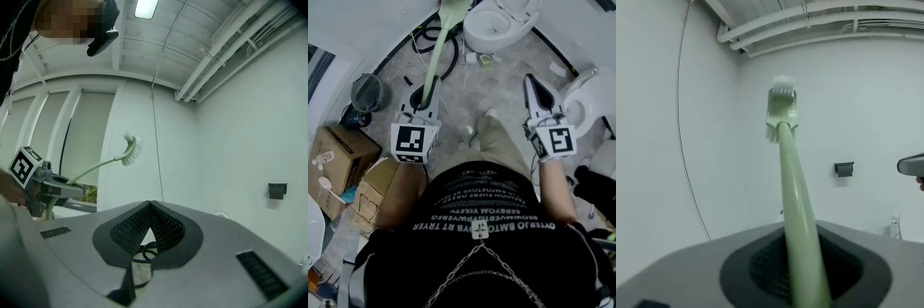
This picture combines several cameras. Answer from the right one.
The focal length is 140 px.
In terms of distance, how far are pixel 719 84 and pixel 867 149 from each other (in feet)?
5.384

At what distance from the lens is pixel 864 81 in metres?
1.179

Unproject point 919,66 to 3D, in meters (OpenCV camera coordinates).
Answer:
(1.670, -1.054, 0.900)

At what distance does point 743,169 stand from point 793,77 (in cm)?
120.7

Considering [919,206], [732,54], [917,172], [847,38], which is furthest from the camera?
[732,54]

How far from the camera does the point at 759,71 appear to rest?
5.405ft

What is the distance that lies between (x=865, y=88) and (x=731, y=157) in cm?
158.6

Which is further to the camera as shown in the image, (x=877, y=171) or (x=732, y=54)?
(x=732, y=54)

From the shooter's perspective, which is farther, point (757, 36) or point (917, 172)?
point (757, 36)

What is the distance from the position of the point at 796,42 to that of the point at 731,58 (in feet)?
2.709

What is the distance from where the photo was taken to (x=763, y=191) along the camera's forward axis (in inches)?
61.19

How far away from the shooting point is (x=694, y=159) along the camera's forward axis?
1059mm

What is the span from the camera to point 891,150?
106.6 centimetres

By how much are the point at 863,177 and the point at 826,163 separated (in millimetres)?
403

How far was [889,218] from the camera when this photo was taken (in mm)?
1035

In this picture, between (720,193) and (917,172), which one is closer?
(917,172)

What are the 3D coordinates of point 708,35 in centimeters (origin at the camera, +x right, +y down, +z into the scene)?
(-69.2, -119.8, 119.7)

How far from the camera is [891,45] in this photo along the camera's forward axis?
1.030 meters

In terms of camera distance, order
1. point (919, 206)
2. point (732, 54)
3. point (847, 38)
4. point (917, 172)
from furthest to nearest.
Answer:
1. point (732, 54)
2. point (847, 38)
3. point (919, 206)
4. point (917, 172)

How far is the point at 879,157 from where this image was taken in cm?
111.4

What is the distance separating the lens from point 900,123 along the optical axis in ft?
3.368

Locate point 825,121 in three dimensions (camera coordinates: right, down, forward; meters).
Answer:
(0.551, -0.337, 1.331)

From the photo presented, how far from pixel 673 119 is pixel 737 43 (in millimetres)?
1195
